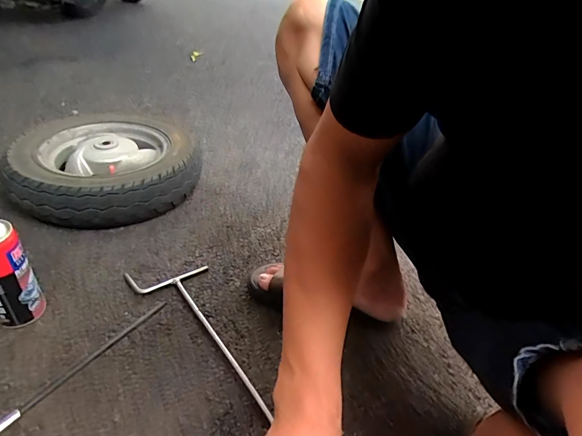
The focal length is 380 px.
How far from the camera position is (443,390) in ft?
1.82

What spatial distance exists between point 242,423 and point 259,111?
3.456ft

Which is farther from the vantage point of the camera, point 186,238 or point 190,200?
point 190,200

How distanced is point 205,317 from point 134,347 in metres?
0.11

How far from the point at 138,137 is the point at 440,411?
2.837 ft

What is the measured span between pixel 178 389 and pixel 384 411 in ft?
0.92

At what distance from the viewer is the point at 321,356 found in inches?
12.17

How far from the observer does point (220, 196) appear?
89.7 cm

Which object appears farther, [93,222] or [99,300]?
[93,222]

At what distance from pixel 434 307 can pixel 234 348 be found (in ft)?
1.19

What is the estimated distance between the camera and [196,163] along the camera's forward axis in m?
0.87

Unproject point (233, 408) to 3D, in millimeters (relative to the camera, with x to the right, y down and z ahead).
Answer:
(-76, 253, 500)

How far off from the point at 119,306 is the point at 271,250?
0.29 metres

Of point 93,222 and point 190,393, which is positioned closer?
point 190,393

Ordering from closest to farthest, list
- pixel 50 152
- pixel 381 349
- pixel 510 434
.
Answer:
pixel 510 434, pixel 381 349, pixel 50 152

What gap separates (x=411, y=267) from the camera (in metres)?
0.76

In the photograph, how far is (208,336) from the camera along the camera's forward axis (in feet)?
1.91

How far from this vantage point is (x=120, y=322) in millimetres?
588

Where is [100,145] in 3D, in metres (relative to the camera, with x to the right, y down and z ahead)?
(-0.418, -0.159, 0.828)

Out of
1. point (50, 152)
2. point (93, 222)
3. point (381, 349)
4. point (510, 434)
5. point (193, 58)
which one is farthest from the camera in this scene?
point (193, 58)

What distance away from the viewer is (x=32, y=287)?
54.9cm

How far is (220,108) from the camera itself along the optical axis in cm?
136.3

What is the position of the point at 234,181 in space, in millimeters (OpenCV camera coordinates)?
(-141, -91, 948)
